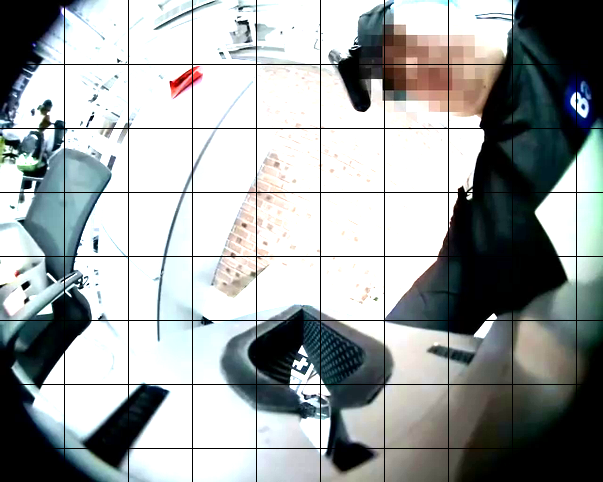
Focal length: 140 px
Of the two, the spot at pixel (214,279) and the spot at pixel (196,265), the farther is the spot at pixel (214,279).
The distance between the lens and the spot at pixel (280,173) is 35.8 inches.
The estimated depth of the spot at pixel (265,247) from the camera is 37.4 inches.
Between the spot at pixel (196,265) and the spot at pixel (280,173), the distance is 29.9 inches.
